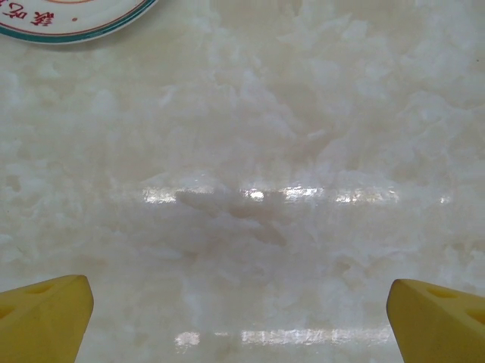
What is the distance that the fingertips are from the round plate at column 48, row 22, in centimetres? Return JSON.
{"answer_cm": 23.7}
